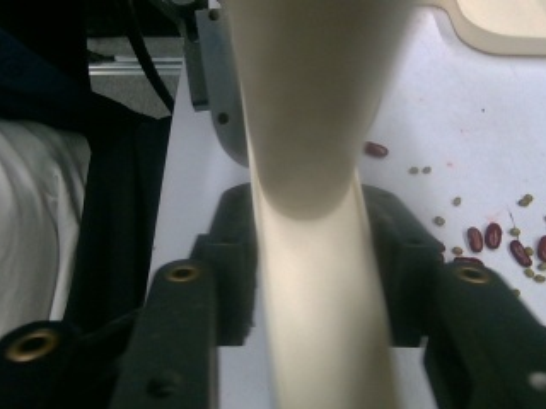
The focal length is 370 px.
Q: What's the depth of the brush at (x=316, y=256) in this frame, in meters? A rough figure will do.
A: Around 0.09 meters
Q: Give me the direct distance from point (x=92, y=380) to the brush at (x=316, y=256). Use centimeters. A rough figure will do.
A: Around 5 centimeters
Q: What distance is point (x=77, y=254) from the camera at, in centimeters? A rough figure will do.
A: Around 24 centimeters
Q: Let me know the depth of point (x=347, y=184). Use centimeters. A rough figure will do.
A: Around 9 centimeters
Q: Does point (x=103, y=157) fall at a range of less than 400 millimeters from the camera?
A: Yes
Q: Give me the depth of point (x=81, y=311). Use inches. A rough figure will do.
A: Around 9 inches
